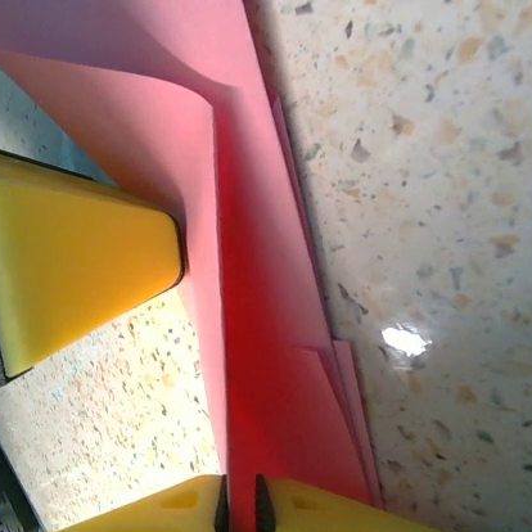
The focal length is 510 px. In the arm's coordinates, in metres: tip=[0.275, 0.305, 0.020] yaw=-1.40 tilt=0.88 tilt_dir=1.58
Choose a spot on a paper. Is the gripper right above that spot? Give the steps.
Paper: pixel (153, 84)
Going straight down, the gripper lands at: (244, 500)
Offset right in the image ~ -0.027 m
Offset up in the image ~ 0.073 m
Image right, in the arm's axes = (cos(yaw), sin(yaw)) = (cos(-1.40), sin(-1.40)) = (0.170, -0.985)
Image up, in the arm's axes = (-sin(yaw), cos(yaw)) = (0.985, 0.170)
Move = offset right * image right + offset up * image up = -0.027 * (0.170, -0.985) + 0.073 * (0.985, 0.170) = (0.067, 0.039) m
Target = tip + move = (0.275, 0.305) + (0.067, 0.039) = (0.342, 0.344) m
Distance to move = sqrt(0.067**2 + 0.039**2) = 0.078 m
Lined up (within 0.02 m)? 0.078 >= 0.02, so no
